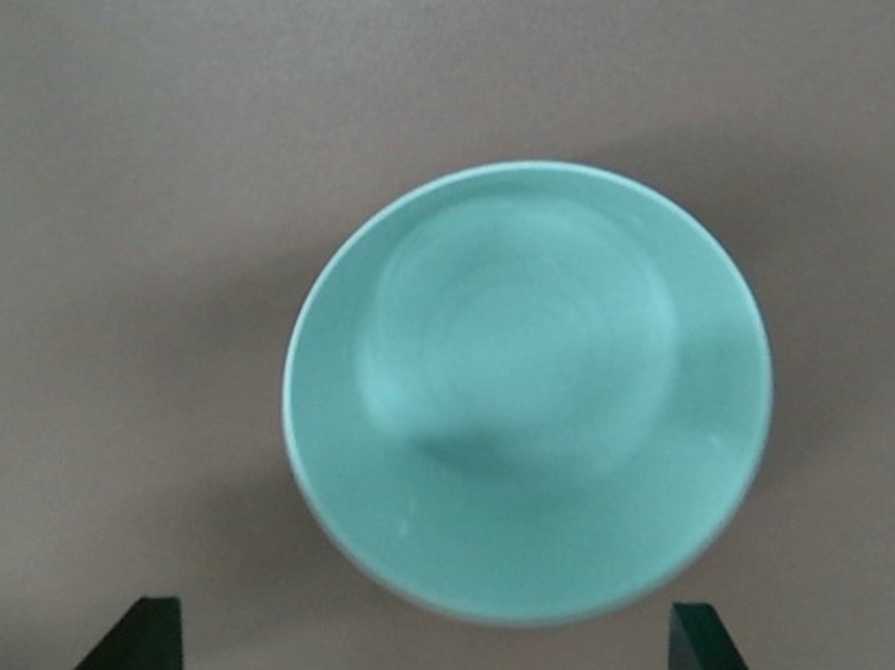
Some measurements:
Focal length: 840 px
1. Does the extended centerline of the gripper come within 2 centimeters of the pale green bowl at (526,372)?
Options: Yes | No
No
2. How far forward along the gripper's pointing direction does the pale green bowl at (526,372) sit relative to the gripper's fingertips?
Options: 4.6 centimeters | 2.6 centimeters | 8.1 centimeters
8.1 centimeters
